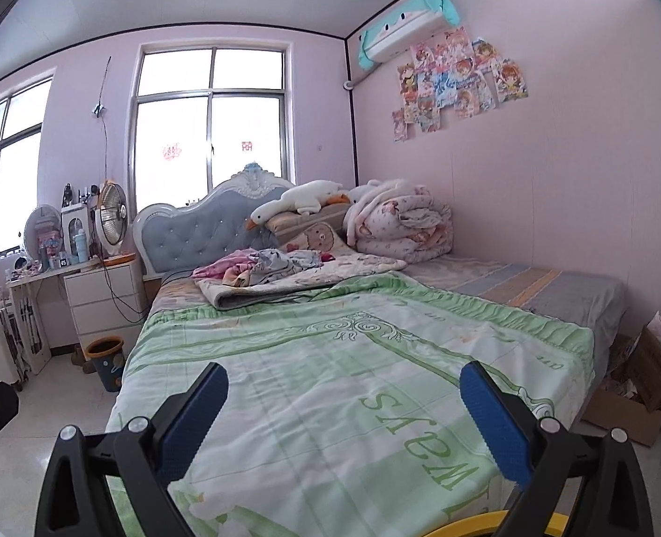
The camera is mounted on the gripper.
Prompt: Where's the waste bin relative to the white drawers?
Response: The bin is on the floor, right in front of the white drawers.

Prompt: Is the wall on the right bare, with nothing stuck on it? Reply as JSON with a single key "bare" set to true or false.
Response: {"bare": false}

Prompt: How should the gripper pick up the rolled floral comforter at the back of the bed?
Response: Grab a thick fold firmly and lift slowly, since it's soft, bulky and may unroll.

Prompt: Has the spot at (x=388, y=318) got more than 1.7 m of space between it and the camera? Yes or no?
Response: no

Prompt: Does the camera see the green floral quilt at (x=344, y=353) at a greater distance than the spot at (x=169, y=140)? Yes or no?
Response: no

